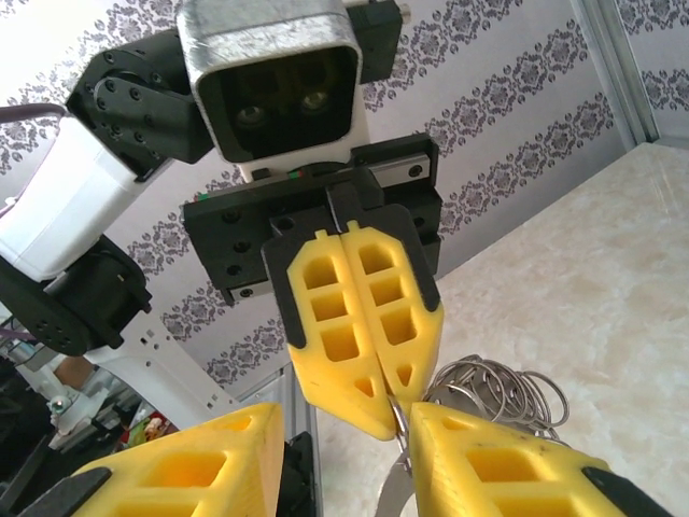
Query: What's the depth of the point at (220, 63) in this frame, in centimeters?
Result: approximately 9.8 cm
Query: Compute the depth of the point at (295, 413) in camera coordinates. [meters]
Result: approximately 0.723 m
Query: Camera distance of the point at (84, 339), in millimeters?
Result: approximately 369 mm
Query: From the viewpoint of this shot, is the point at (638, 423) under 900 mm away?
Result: yes
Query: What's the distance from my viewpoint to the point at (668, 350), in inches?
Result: approximately 16.8 in
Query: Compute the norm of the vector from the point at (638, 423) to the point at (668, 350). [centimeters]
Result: approximately 8.9 cm
